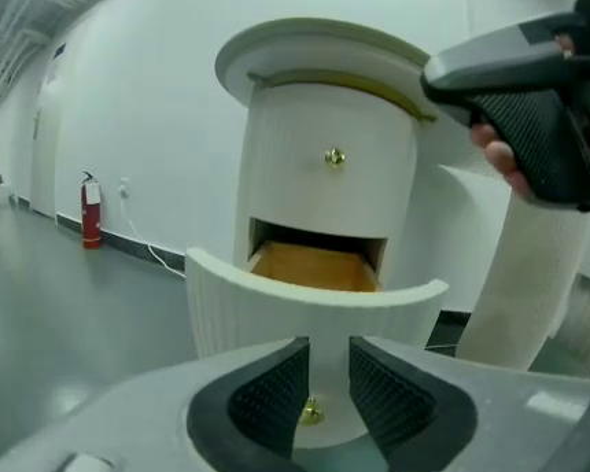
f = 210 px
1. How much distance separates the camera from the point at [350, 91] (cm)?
26.1 cm
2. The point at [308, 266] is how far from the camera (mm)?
450 mm
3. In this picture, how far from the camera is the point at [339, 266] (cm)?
44.0 cm
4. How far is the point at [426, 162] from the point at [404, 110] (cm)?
57.0 cm
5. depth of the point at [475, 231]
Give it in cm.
71.5 cm
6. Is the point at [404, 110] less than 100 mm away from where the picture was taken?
No
